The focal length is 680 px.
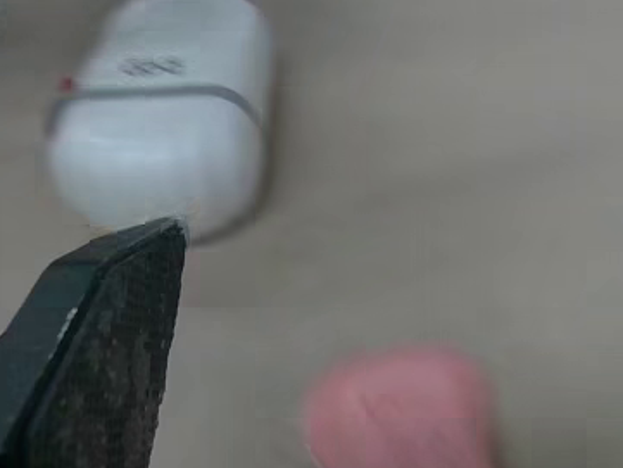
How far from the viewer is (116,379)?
75 millimetres

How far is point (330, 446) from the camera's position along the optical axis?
17.0 cm

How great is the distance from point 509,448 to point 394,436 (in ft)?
0.090

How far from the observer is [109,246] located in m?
0.083

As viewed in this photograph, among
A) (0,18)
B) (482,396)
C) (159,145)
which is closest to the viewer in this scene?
(482,396)

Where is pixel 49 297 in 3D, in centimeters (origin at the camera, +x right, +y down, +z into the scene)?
(-2.6, 0.6, 7.2)

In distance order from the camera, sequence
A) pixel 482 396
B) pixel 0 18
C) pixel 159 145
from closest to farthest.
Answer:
pixel 482 396 < pixel 159 145 < pixel 0 18

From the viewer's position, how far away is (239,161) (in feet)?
0.727

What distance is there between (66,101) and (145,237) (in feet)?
0.504

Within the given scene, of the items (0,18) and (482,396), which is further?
(0,18)

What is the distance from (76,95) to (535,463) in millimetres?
170

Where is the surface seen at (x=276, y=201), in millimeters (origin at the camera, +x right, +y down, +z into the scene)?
(-12, -11, 232)

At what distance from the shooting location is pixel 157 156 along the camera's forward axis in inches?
8.28

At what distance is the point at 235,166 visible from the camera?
220 millimetres

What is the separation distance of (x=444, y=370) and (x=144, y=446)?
107 millimetres

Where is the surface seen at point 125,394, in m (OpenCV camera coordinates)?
(-0.020, 0.017, 0.078)

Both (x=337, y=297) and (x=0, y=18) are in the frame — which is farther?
(x=0, y=18)

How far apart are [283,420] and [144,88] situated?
4.33 inches

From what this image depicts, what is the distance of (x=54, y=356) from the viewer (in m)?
0.065

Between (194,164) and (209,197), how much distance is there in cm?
1.2

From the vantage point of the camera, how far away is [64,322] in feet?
0.225

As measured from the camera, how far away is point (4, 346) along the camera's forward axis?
0.066 m
